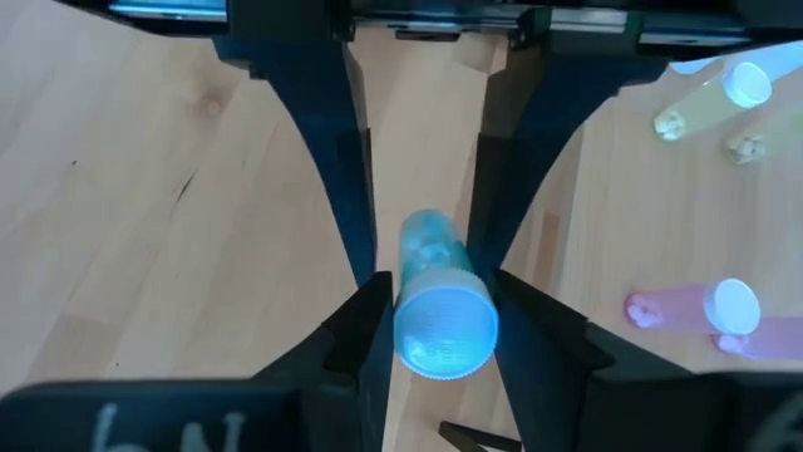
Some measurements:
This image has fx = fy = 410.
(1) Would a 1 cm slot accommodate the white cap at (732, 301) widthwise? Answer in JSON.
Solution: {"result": false}
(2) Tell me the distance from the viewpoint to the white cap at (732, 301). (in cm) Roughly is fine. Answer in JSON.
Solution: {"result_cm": 20}
